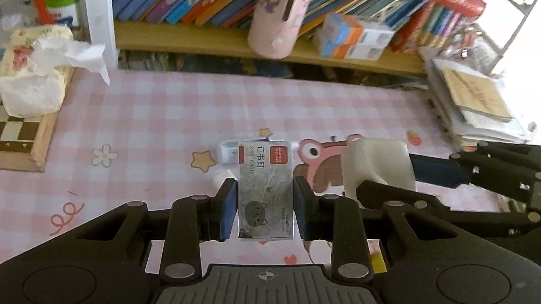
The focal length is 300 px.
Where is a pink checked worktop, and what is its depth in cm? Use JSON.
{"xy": [156, 117], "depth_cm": 43.2}
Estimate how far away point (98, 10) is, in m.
0.387
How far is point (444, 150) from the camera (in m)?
0.543
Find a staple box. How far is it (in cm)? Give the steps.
Location: (265, 192)
Endpoints: (265, 142), (265, 238)
Apparent size = 238 - 142 = 96 px
Actual size ≈ 5.1 cm
Distance = focal length * actual size / apparent size = 300 * 5.1 / 96 = 15.9 cm
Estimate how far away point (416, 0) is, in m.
0.579
